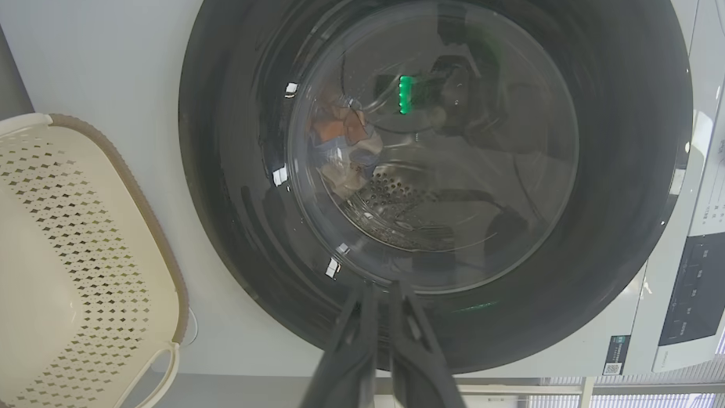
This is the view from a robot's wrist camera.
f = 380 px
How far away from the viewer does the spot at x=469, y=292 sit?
41.9 cm

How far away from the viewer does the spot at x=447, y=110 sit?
39.7 cm

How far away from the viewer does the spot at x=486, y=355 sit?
41.1 cm

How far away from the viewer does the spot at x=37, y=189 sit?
45.3 cm

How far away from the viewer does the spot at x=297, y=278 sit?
43.7 cm

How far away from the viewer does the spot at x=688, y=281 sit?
39.6 cm

